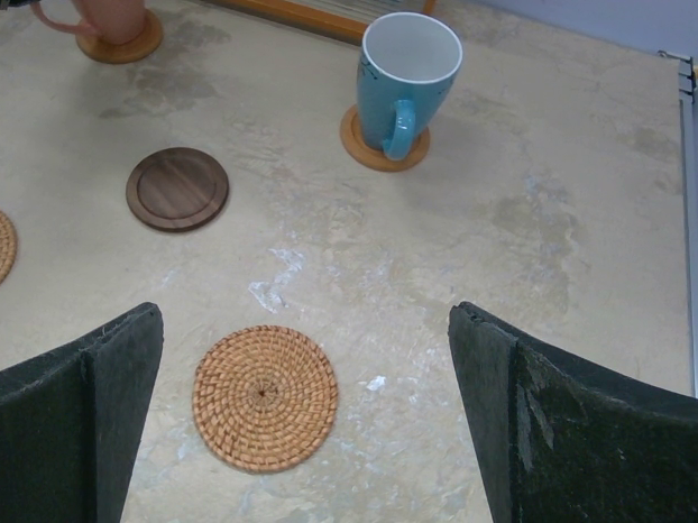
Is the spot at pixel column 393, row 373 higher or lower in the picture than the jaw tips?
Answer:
Lower
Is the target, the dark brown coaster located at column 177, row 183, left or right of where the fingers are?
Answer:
Left
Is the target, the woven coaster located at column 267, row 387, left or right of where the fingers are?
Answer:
Left
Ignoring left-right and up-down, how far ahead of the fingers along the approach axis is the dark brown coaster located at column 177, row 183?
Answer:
Roughly 245 millimeters
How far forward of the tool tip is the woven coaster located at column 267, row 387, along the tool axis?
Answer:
Roughly 71 millimeters
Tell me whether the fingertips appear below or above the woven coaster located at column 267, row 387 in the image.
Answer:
Above
